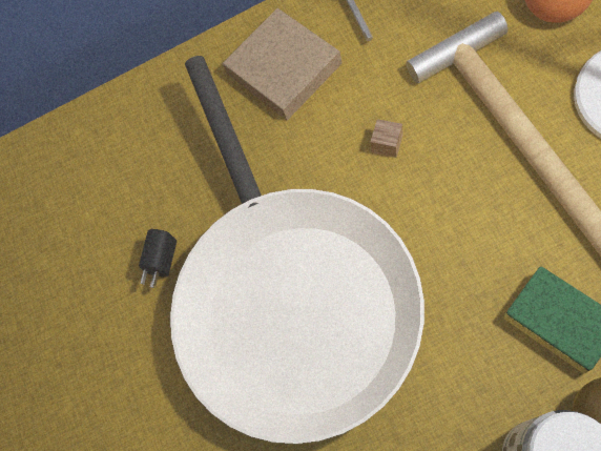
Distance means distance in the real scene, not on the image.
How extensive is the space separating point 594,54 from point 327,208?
33.0cm

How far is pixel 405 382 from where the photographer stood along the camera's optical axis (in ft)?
2.08

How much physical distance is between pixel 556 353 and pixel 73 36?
76.3 cm

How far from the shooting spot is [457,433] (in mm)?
612

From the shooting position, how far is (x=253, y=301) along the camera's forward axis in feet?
2.23

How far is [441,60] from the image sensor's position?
0.71 metres

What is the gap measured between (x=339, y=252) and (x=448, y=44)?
25.1cm

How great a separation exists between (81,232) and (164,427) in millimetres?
234

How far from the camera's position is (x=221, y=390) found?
63.9cm

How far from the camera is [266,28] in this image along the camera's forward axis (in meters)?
0.76

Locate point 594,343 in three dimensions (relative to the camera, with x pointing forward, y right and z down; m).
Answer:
(0.592, 0.258, 0.103)

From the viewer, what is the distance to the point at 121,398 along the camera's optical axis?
0.67 meters

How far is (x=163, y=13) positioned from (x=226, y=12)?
10.7 centimetres

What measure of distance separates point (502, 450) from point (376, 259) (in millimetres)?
208

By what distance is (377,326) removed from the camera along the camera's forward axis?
2.137ft

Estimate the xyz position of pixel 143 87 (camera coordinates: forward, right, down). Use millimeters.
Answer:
(792, -185, -162)

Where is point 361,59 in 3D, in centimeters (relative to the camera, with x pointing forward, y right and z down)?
(75.6, 6.9, -18.7)

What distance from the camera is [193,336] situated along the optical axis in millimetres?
658
